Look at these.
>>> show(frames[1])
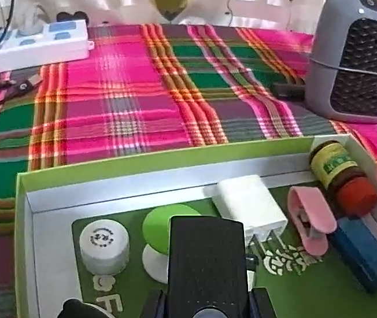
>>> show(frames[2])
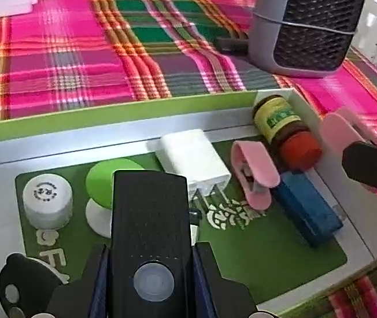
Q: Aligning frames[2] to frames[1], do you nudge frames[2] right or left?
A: Right.
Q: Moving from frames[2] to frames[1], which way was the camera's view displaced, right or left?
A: Left.
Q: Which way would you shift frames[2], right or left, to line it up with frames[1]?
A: Right.
